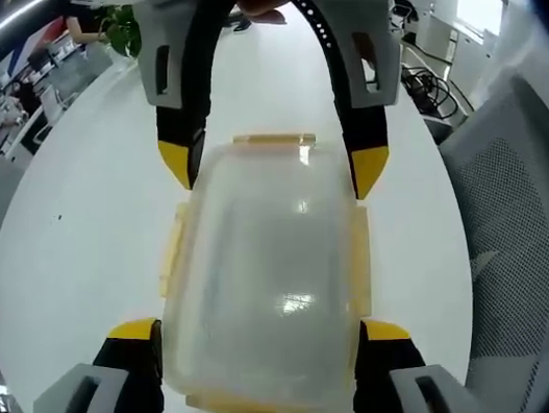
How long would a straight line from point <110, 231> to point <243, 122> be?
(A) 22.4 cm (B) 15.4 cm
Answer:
(A) 22.4 cm
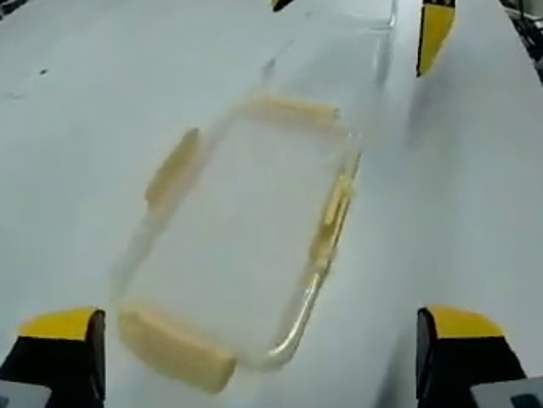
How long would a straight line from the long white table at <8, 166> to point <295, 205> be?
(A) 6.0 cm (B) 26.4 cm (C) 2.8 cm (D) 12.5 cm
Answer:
(B) 26.4 cm
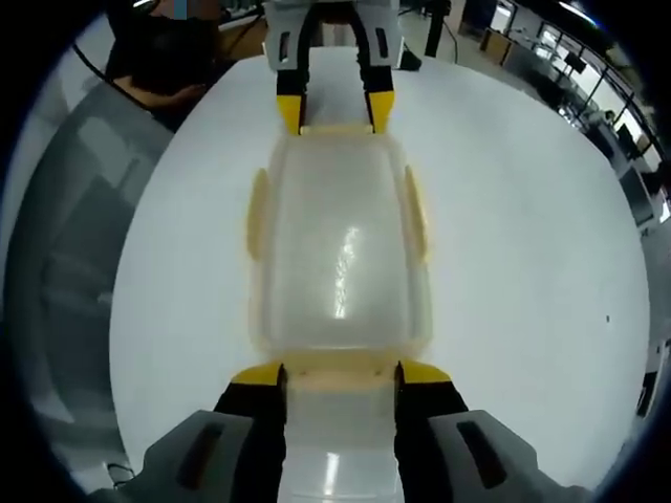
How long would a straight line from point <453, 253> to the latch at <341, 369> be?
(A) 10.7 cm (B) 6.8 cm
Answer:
(A) 10.7 cm
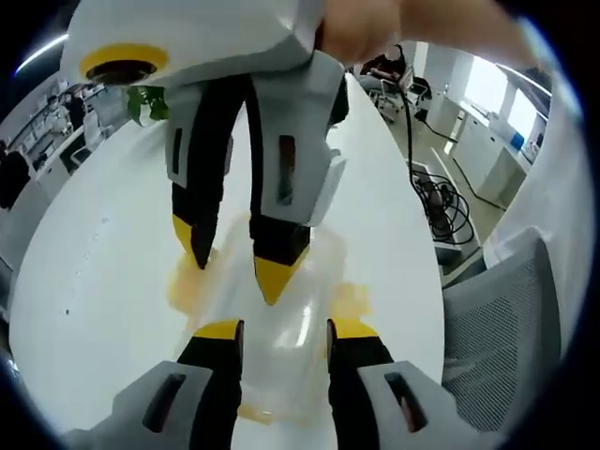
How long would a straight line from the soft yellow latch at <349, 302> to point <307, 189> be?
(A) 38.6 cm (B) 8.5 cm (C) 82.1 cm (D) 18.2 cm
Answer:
(D) 18.2 cm
